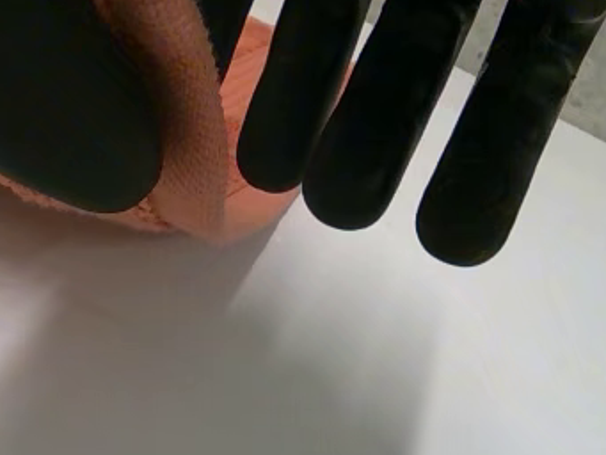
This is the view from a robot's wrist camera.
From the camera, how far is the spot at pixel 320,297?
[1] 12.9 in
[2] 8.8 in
[2]
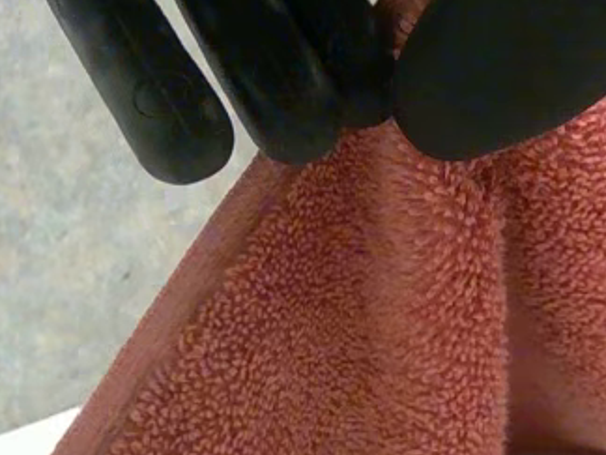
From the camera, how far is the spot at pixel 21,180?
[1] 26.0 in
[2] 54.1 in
[1]
